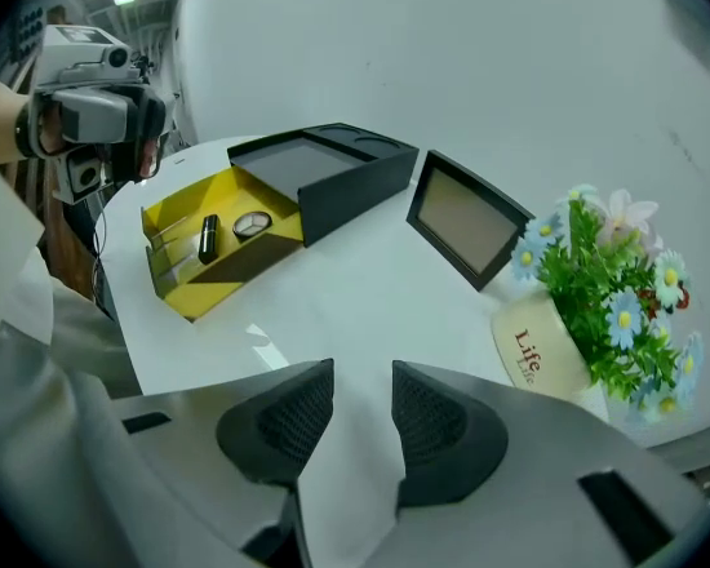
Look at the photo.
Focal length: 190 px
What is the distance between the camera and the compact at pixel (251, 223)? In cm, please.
about 22.1 cm
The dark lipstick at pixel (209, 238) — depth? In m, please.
about 0.198 m
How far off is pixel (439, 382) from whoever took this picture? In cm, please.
about 7.1 cm
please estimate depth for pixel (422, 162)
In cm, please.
about 34.9 cm
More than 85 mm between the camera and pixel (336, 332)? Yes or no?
yes
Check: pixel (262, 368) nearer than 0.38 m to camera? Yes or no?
yes
